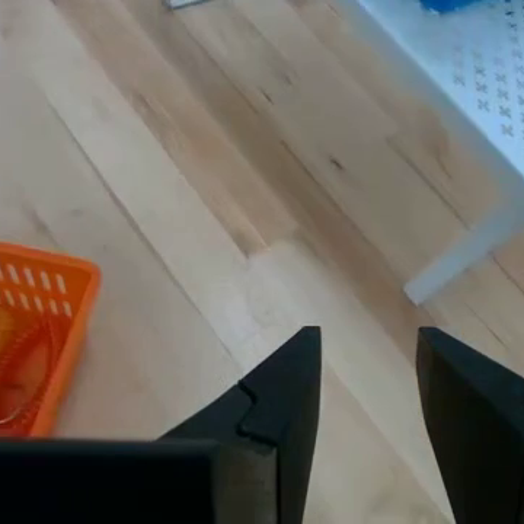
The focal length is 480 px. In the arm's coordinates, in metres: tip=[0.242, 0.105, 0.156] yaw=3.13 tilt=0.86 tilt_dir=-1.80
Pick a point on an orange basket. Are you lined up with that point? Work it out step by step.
Orange basket: pixel (25, 281)
Spot straight below the gripper: (267, 438)
Error right in the picture ≈ -0.127 m
Error up in the picture ≈ 0.062 m
Picture right, in the arm's axes = (cos(yaw), sin(yaw)) = (cos(3.13), sin(3.13)) = (-1.000, 0.012)
Picture up, in the arm's axes = (-sin(yaw), cos(yaw)) = (-0.012, -1.000)
Move = error right × picture right + error up × picture up = -0.127 × (-1.000, 0.012) + 0.062 × (-0.012, -1.000) = (0.126, -0.064) m
Target = tip + move = (0.242, 0.105) + (0.126, -0.064) = (0.368, 0.041) m
Length of the move = √(0.126² + (-0.064)²) = 0.141 m
Lined up (within 0.02 m)? 0.141 ≥ 0.02, so no
